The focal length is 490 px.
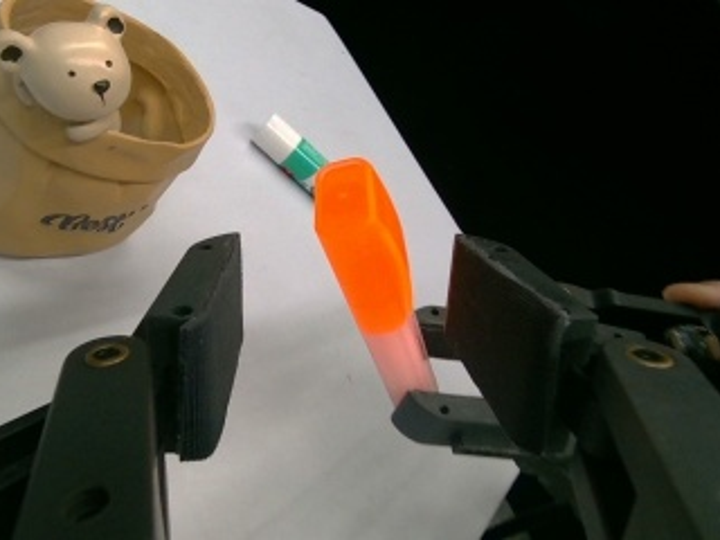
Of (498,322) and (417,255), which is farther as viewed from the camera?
(417,255)

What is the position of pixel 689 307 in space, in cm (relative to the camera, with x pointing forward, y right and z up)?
(20.1, 12.6, -1.4)

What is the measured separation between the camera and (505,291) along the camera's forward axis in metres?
0.091

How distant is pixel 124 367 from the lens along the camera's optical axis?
0.218 feet

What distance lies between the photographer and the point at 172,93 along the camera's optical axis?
0.646 feet

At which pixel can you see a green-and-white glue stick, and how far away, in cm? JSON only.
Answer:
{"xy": [291, 154], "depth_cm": 33.0}

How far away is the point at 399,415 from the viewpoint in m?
0.161

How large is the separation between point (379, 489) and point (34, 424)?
0.225 meters

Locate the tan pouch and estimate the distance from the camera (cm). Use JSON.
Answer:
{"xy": [61, 169], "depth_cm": 14.8}

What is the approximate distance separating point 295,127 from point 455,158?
61.2cm

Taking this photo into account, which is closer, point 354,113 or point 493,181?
point 354,113

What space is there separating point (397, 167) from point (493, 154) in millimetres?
482

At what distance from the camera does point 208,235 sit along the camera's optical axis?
262 millimetres

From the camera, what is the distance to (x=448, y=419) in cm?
15.3

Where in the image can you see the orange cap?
(365, 255)

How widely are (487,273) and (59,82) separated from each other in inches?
4.57

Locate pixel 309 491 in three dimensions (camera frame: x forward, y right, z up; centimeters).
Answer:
(22.8, -2.4, -10.4)

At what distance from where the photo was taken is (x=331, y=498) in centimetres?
23.6

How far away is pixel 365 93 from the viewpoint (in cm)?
53.4

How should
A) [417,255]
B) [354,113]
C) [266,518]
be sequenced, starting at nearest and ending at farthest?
1. [266,518]
2. [417,255]
3. [354,113]
